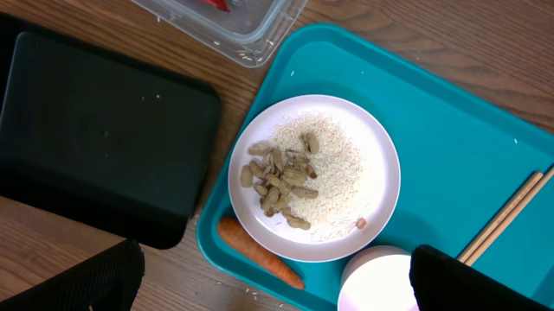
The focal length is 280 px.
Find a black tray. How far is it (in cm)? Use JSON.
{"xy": [108, 125], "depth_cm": 32.4}
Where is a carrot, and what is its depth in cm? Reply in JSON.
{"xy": [234, 234], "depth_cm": 31.3}
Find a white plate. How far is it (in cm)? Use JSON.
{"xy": [287, 241], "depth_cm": 33.1}
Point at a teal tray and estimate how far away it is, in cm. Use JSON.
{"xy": [472, 150], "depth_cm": 31.3}
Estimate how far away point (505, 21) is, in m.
0.297
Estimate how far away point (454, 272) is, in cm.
7.4
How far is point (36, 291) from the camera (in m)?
0.059
